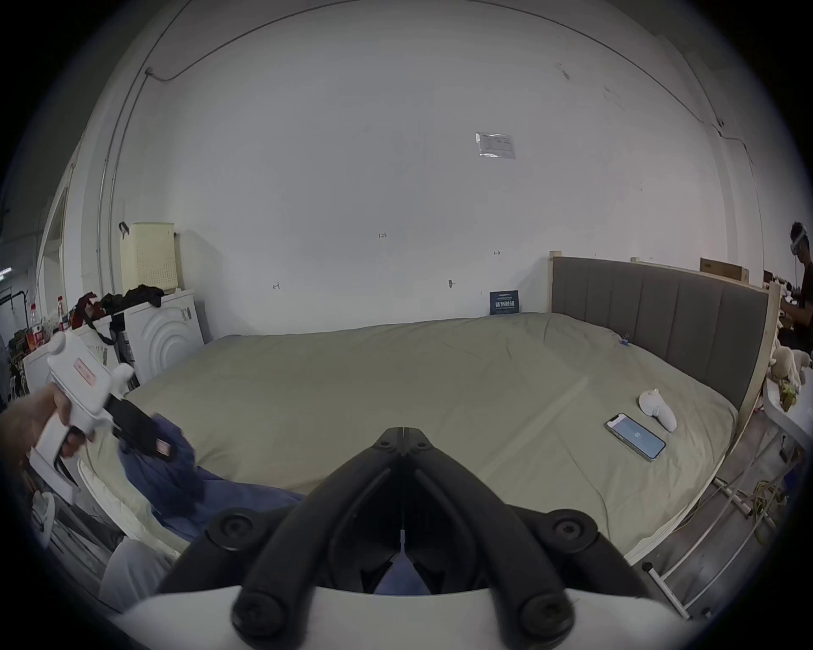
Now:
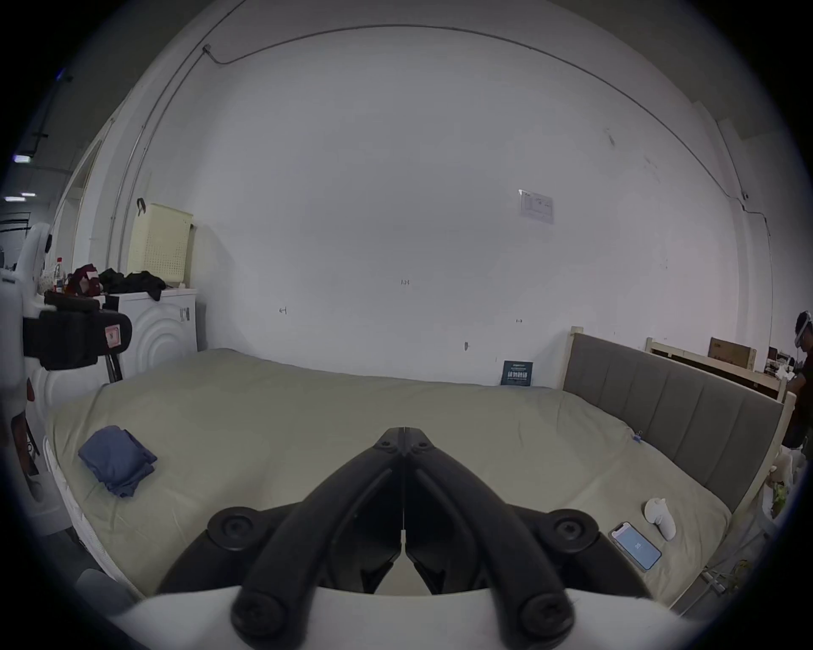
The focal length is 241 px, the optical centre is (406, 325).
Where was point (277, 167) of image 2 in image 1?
[243, 159]
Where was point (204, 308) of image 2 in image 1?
[203, 304]
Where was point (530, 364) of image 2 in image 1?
[515, 293]
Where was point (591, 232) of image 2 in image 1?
[555, 161]
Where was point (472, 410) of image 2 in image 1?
[462, 337]
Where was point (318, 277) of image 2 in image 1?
[302, 248]
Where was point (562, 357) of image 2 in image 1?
[545, 283]
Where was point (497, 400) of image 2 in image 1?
[485, 327]
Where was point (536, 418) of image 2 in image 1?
[523, 335]
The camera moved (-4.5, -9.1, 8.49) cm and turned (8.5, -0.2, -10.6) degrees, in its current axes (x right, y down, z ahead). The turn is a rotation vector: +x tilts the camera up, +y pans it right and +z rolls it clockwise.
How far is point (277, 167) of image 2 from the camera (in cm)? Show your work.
Match in image 1: (243, 159)
Lens distortion: too large to triangulate
Depth ≈ 107.1 cm
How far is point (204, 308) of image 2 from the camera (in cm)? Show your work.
Match in image 1: (203, 304)
Lens distortion: too large to triangulate
Depth ≈ 118.0 cm
